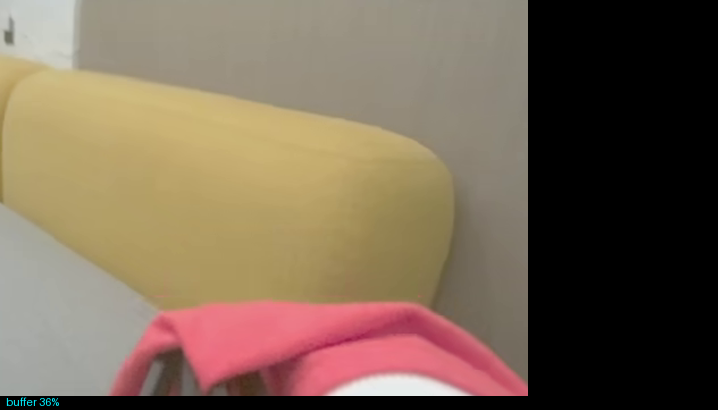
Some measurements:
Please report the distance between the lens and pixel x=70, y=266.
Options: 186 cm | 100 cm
100 cm
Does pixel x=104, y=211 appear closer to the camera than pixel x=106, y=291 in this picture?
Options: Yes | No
No
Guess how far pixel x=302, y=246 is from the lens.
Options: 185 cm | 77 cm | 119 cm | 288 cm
77 cm
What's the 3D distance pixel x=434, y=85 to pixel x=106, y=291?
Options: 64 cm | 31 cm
64 cm
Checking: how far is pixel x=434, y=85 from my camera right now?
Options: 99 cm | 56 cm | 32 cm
99 cm
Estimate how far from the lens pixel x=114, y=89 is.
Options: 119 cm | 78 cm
119 cm
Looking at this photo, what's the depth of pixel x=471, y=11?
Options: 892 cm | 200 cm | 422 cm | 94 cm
94 cm
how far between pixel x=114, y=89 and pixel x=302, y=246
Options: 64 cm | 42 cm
64 cm
